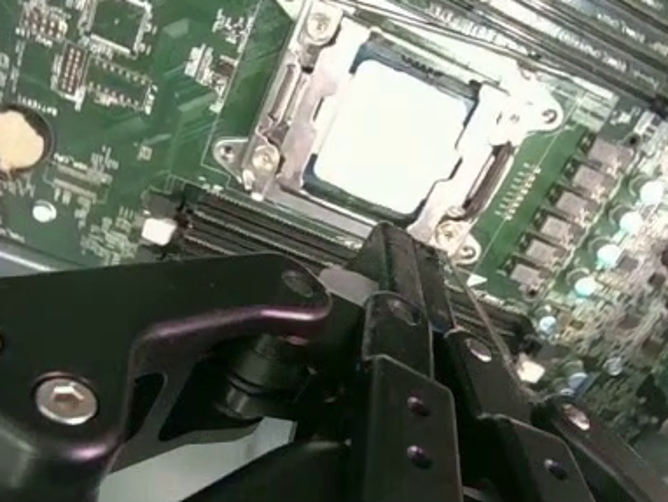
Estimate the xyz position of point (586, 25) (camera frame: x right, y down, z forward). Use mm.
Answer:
(81, -72, 225)

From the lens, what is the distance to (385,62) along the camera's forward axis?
8.96 inches

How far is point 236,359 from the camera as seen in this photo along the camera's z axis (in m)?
0.11

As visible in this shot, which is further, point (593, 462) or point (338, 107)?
point (338, 107)

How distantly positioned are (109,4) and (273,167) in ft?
0.23

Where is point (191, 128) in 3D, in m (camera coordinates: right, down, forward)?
(-0.048, -0.041, 0.241)

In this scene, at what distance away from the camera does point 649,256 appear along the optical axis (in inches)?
10.40

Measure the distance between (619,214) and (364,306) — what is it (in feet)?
0.53

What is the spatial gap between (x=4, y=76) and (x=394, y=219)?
13.9cm

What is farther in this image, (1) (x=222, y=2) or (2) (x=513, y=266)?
(2) (x=513, y=266)

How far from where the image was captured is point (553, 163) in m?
0.25

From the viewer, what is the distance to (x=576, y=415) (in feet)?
0.38

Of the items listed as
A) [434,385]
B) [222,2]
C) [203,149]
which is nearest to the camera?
[434,385]

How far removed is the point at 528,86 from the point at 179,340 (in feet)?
0.59

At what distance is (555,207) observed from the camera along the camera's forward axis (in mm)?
249

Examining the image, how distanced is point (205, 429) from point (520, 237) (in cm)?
18.3

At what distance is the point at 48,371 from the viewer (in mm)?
72

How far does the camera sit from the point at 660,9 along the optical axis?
0.730 ft

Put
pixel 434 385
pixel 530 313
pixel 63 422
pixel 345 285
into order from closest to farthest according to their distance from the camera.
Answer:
pixel 63 422 < pixel 434 385 < pixel 345 285 < pixel 530 313

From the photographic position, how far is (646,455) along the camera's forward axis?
29.1cm

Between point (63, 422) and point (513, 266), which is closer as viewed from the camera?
point (63, 422)

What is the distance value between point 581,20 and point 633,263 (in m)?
0.10

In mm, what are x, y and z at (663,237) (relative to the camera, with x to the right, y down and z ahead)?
(126, -5, 261)
